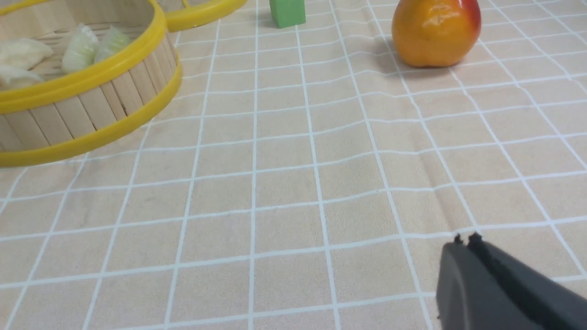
The point at (271, 52) further away than the point at (125, 102)? Answer yes or no.
=> Yes.
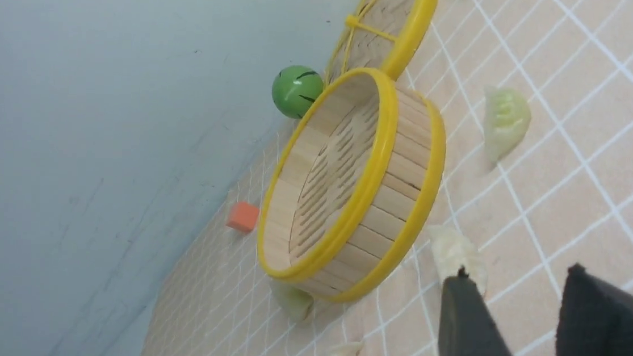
The point at (493, 86) further away than the point at (335, 305)? Answer yes or no.
=> No.
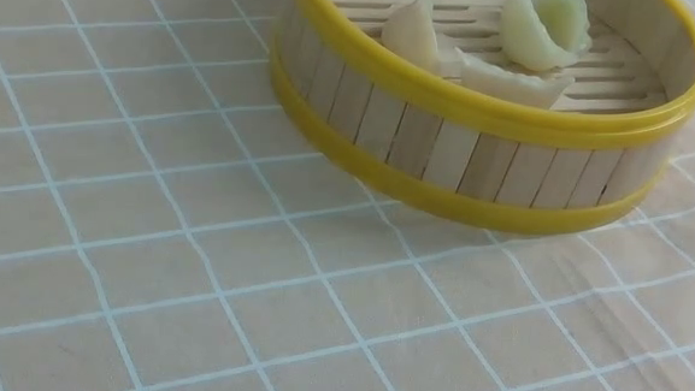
The point at (469, 57) further away than the steamer @ (483, 113)? Answer yes or no.
=> Yes.
